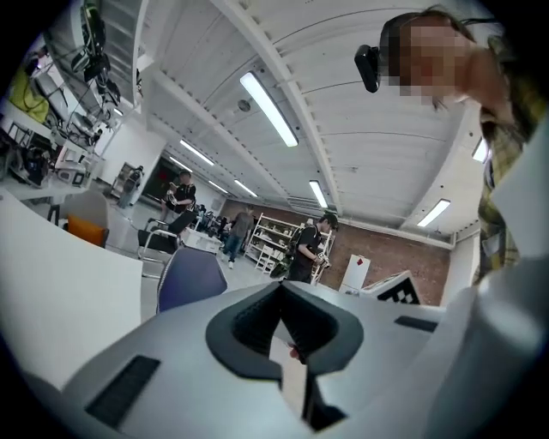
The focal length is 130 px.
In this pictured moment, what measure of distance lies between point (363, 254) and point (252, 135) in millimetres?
4427

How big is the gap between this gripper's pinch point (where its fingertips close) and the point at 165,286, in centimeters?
75.0

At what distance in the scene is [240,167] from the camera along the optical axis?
13.635 feet

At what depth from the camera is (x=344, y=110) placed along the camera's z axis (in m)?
1.299

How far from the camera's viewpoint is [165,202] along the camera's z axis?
204.8 cm

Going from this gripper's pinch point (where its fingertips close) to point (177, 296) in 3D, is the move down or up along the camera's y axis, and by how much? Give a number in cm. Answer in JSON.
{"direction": "down", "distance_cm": 38.8}

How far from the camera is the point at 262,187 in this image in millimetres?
4989

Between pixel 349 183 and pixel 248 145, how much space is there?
8.440ft

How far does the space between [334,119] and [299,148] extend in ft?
3.166

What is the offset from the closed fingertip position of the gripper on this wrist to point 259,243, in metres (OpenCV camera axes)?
(-0.669, 0.940, 4.751)

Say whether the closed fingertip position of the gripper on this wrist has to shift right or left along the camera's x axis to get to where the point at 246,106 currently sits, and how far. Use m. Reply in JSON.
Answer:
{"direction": "left", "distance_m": 0.416}

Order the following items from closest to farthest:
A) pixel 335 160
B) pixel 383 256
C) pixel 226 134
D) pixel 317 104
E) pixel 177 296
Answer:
pixel 177 296, pixel 317 104, pixel 335 160, pixel 226 134, pixel 383 256

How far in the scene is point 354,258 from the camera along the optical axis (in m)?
3.166

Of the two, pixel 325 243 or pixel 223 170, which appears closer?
pixel 325 243

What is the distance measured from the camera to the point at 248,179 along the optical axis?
481.1cm

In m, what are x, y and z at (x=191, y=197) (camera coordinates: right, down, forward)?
(-1.699, -0.407, 2.308)

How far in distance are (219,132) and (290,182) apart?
2348 mm

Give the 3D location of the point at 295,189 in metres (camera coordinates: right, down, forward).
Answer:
(0.609, -0.945, 4.150)

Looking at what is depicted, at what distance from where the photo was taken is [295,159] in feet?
9.074

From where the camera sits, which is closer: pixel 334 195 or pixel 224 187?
pixel 334 195

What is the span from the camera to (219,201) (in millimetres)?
5552

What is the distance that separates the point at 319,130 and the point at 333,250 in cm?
353.4

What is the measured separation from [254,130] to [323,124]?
1399mm

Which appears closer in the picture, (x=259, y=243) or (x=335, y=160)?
(x=335, y=160)

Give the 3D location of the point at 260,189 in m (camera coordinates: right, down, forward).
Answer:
(-0.660, -1.125, 5.095)

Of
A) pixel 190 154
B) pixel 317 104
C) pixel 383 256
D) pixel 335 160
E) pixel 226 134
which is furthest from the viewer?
pixel 190 154

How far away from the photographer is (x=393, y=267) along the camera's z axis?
289.5cm
